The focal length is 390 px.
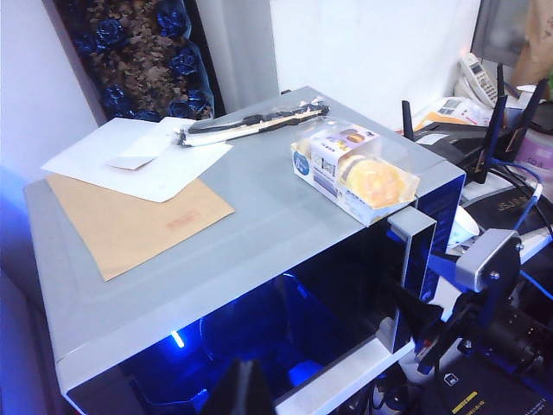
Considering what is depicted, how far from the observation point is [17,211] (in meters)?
0.773

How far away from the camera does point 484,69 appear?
1022 millimetres

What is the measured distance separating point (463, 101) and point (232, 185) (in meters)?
0.812

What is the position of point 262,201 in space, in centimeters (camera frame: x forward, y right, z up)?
(43.8, -2.4, 0.7)

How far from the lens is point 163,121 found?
59.0 centimetres

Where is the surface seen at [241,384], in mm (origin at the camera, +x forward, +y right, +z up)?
(88, -9, -39)

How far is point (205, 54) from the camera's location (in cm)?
69.6

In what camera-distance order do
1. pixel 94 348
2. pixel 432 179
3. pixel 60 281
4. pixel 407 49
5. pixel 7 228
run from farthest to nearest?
pixel 407 49, pixel 7 228, pixel 432 179, pixel 60 281, pixel 94 348

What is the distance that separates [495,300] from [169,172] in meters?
0.383

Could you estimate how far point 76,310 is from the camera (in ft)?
1.143

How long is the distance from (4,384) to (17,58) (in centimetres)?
50.6

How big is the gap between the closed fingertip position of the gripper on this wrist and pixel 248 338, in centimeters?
31.1

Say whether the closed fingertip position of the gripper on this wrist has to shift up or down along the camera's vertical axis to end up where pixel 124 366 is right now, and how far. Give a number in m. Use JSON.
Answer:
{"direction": "down", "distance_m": 0.088}

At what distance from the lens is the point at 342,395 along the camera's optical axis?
0.547 metres

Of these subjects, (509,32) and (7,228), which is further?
(509,32)

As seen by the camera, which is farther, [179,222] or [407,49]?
[407,49]

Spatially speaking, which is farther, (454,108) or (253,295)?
(454,108)

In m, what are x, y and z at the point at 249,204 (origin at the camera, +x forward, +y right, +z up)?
(0.435, -0.038, 0.004)

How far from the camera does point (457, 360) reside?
804mm

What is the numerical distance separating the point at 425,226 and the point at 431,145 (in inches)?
19.20

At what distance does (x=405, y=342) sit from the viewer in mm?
561

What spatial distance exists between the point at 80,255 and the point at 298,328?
0.790 ft

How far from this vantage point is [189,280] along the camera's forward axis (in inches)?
14.29

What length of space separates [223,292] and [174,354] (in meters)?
0.066

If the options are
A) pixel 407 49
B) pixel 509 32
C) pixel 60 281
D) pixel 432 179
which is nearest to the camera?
pixel 60 281

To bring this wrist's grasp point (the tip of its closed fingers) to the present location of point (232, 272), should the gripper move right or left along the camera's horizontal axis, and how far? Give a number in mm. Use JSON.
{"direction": "left", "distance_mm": 39}

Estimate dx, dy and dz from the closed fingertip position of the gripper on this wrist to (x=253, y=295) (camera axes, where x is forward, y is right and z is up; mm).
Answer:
(264, -18, -42)
